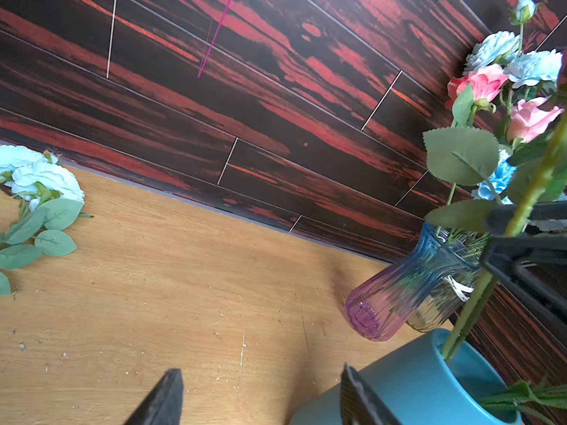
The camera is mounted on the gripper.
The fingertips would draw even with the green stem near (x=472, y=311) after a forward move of 78 mm.
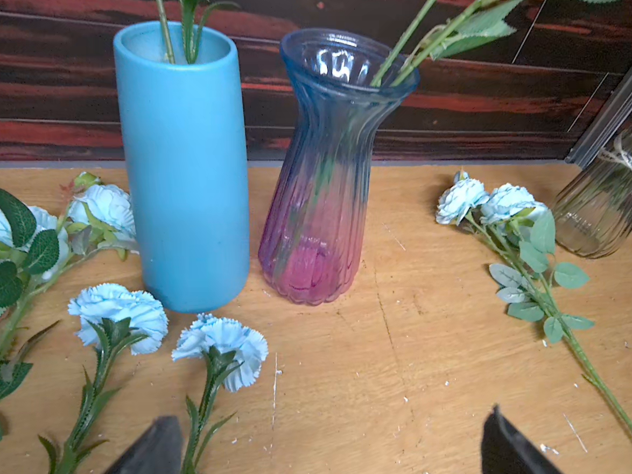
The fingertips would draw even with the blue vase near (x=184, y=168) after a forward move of 167 mm.
